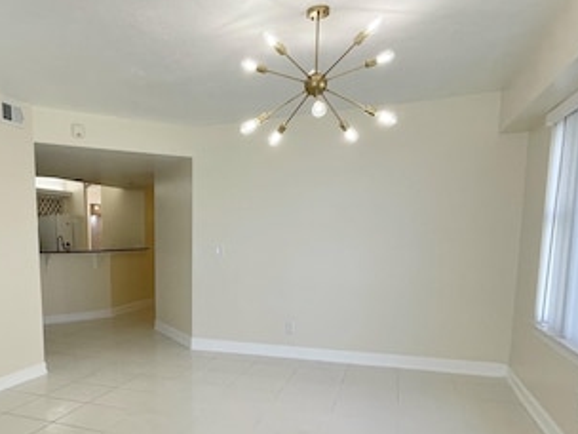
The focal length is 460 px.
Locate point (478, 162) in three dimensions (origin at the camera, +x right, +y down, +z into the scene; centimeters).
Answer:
(151, -39, 472)

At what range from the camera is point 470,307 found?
15.4ft

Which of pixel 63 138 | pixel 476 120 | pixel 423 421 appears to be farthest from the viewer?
pixel 476 120

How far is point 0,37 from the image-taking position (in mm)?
2521

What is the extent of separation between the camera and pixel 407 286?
4783mm

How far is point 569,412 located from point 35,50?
12.8 feet

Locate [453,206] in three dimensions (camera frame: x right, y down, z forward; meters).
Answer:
(1.36, -0.02, 4.75)

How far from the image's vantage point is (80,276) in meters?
6.46

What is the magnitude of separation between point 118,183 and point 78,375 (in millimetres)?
4037

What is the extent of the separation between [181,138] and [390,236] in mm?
2353

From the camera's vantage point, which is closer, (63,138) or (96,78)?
(96,78)

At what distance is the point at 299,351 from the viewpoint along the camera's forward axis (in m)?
4.92

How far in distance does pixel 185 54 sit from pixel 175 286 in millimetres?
3167

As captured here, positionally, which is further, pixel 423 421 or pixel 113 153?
pixel 113 153

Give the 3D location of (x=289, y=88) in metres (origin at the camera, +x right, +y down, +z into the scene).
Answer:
(-0.07, -0.98, 4.03)

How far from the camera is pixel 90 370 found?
13.1 feet

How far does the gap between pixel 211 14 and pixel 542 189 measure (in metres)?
2.82

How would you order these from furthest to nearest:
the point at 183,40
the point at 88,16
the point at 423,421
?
the point at 423,421, the point at 183,40, the point at 88,16

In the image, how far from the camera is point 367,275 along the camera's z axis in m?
4.85

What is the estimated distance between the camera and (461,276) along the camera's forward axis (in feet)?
15.5

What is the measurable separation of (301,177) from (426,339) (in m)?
1.99

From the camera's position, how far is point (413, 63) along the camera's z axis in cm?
373
